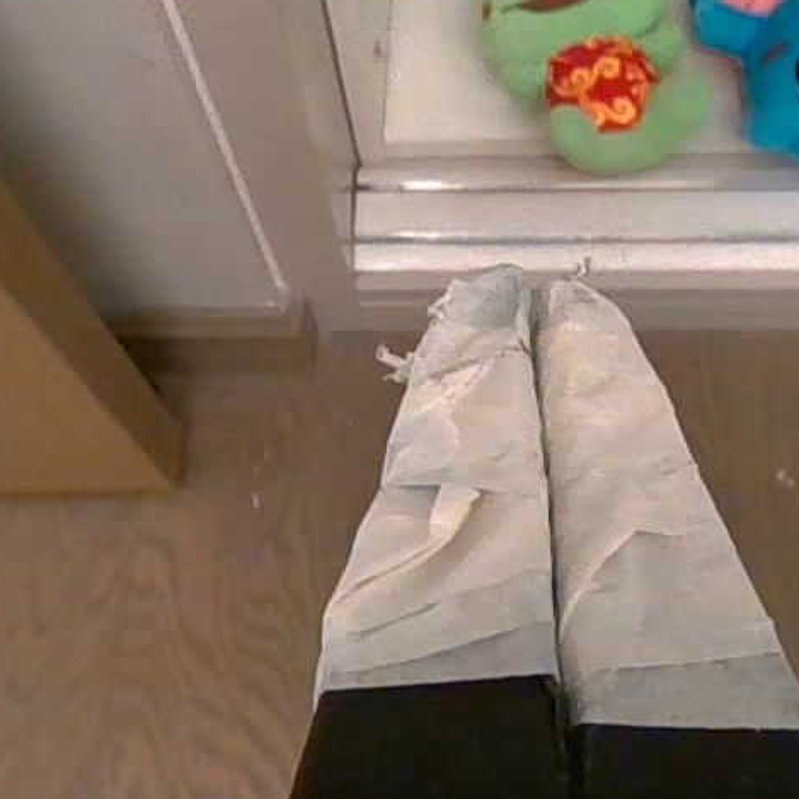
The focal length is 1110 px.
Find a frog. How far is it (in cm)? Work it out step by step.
Position in the image: (585, 40)
Endpoints: (502, 83), (670, 13)
Size in the image = sqrt((670 - 502)^2 + (83 - 13)^2) = 182 px
Real size ≈ 11.9 cm
Distance = focal length * real size / size in the image = 1110 * 11.9 / 182 = 72.6 cm
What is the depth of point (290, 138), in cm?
59.3
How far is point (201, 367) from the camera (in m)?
0.797
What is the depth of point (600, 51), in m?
0.715
